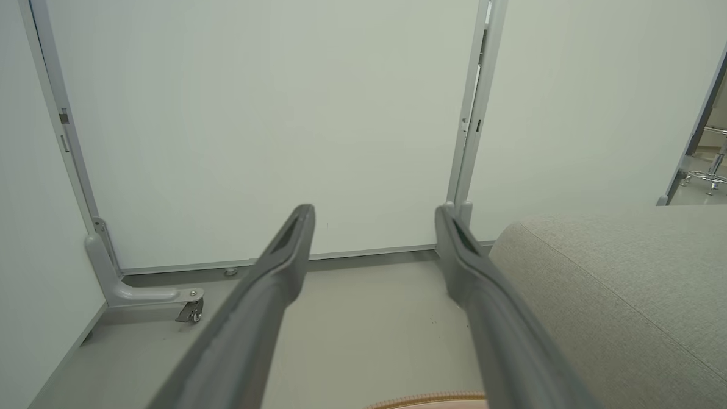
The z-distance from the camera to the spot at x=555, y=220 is 61.7 cm.
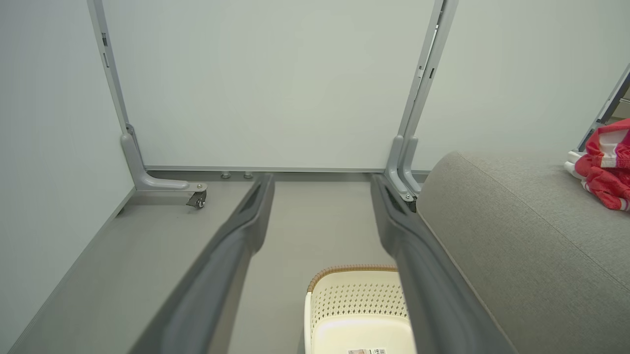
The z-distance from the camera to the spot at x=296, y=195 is 93.6 cm.
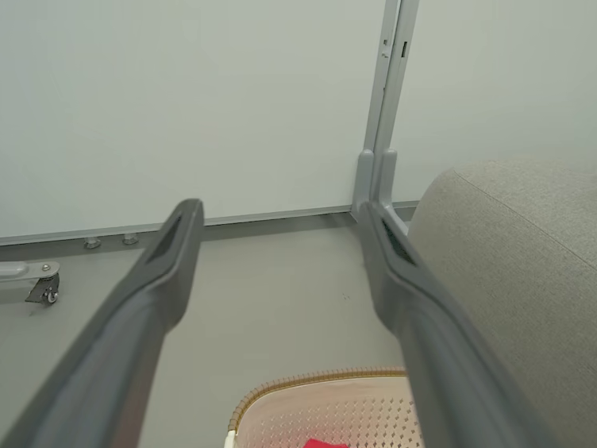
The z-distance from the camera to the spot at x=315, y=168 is 96.8 cm.
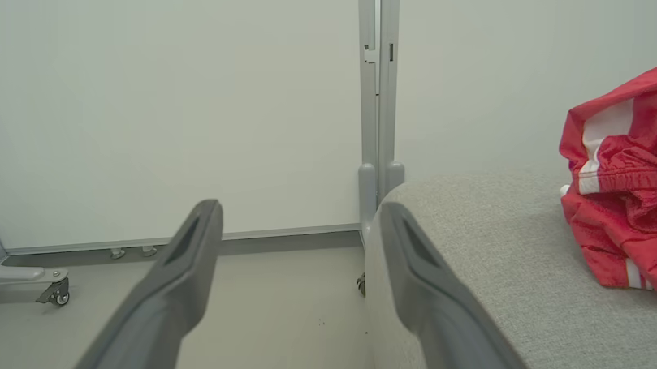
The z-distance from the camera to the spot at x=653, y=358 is 28.2 cm.
